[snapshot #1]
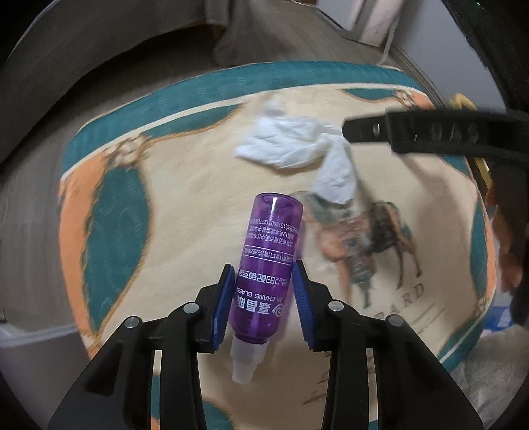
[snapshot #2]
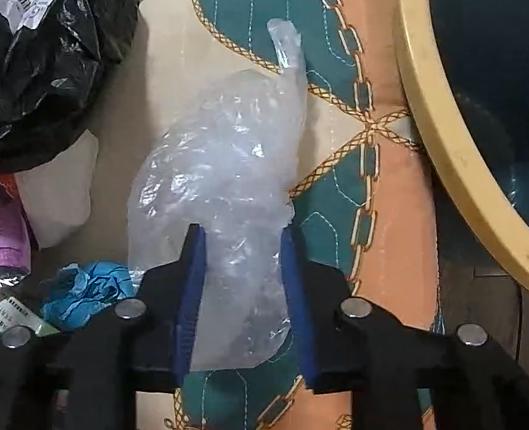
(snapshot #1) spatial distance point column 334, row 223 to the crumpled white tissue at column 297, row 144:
6.9 cm
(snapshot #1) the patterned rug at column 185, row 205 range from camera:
14.0 cm
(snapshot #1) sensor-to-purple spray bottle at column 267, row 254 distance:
10.9 cm
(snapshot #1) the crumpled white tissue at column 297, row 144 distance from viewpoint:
15.5 cm
